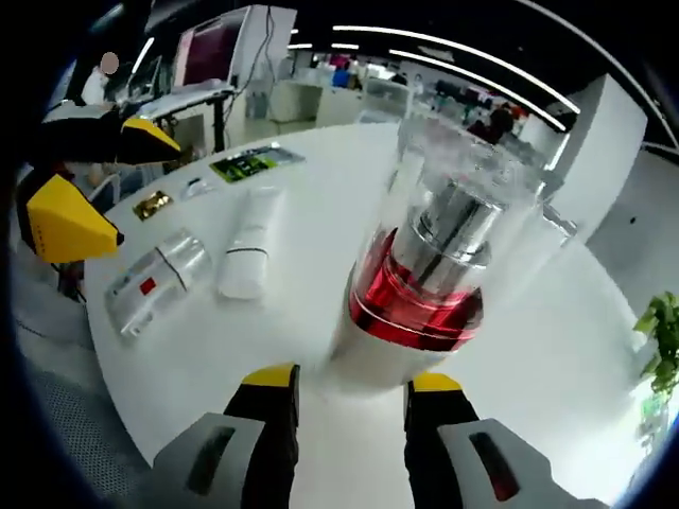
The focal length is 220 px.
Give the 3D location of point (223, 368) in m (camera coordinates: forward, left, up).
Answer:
(0.137, 0.098, -0.078)

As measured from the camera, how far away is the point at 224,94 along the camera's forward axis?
36.0cm

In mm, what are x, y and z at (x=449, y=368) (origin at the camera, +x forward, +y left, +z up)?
(175, -87, -93)

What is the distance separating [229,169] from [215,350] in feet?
1.047

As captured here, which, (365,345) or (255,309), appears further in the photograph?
(255,309)

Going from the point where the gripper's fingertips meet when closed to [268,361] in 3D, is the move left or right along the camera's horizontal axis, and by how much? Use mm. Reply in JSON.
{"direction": "left", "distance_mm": 75}

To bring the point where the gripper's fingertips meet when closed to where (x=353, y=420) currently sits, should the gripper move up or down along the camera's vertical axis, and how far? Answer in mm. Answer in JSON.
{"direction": "down", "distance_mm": 56}

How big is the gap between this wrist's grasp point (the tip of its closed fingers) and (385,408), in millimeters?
57

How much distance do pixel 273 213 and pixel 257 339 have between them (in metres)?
0.141

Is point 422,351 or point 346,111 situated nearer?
point 422,351

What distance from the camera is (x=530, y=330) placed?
22.4 cm

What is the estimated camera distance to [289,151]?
1.339ft

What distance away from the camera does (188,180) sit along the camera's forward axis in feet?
0.948

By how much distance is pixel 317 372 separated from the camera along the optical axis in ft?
0.505

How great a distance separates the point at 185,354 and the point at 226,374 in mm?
41

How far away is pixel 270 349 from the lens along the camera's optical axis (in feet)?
0.517

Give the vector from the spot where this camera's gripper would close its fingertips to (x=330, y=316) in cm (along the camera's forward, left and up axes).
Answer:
(6.1, 3.1, 1.1)

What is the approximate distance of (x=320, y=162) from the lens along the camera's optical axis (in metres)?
0.393

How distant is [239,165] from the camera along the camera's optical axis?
0.337 metres

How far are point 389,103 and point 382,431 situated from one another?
2.071 metres

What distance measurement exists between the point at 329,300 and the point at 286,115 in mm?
3747

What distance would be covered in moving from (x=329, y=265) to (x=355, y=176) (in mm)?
222

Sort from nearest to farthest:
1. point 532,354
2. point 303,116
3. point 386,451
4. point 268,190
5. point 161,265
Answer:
1. point 386,451
2. point 161,265
3. point 532,354
4. point 268,190
5. point 303,116

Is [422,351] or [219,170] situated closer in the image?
[422,351]

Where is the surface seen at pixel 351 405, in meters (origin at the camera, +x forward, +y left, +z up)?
(0.142, 0.001, -0.102)

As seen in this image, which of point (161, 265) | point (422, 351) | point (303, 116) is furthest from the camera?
point (303, 116)

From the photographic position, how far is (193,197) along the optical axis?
0.260 m
